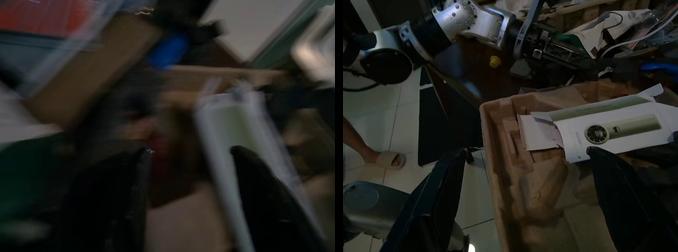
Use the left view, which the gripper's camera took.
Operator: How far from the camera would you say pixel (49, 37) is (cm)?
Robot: Somewhere near 14.1cm.
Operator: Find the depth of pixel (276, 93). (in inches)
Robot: 9.8in from the camera.
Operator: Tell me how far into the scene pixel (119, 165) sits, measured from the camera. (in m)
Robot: Somewhere near 0.088m.
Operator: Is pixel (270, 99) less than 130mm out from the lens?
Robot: No
